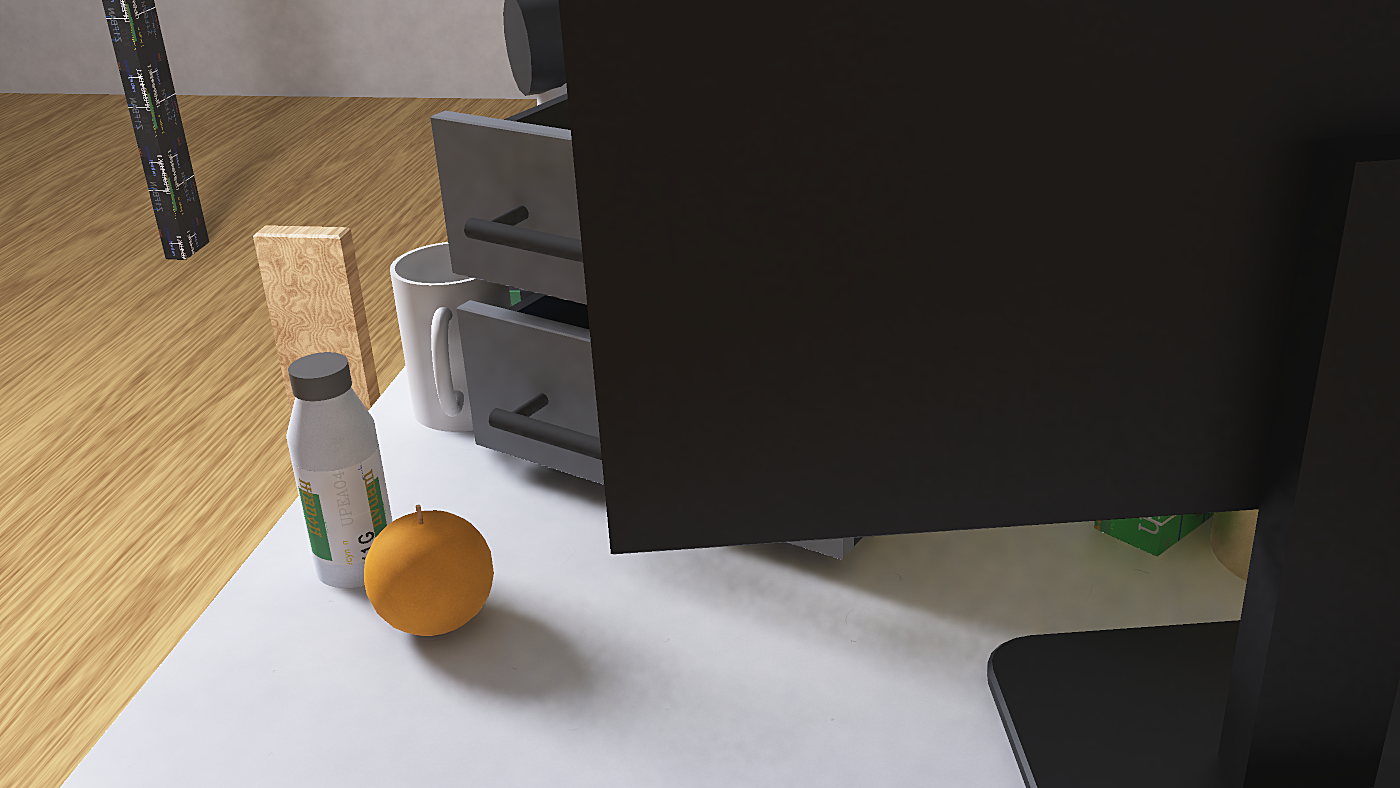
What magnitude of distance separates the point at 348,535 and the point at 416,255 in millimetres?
236

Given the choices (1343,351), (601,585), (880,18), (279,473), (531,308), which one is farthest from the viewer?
(279,473)

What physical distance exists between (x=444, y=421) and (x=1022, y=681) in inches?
16.52

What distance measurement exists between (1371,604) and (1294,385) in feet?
0.319

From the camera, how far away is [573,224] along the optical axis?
2.354 ft

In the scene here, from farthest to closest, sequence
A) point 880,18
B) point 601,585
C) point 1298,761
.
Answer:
point 601,585 > point 1298,761 > point 880,18

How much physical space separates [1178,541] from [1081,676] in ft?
0.477

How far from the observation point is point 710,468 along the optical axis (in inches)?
20.03

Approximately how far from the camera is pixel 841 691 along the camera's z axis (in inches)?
25.53

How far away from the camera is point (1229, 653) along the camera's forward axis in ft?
2.112

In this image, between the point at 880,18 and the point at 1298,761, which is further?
the point at 1298,761

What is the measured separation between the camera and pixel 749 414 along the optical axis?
499mm

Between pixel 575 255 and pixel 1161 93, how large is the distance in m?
0.311

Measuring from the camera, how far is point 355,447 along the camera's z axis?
0.709m

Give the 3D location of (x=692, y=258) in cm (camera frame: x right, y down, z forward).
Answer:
(-0.3, -4.6, 47.0)

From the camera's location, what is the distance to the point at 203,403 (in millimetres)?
2605

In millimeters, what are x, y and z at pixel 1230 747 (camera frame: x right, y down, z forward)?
(220, 147, 572)

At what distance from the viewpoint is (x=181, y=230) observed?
10.630 ft

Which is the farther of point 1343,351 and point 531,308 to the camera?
point 531,308

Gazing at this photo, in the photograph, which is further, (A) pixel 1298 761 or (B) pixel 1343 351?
(A) pixel 1298 761

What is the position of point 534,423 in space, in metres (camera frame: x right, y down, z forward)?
(-0.090, 0.016, 0.750)

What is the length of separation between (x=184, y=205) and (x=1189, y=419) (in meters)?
3.107

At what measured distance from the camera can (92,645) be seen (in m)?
1.955
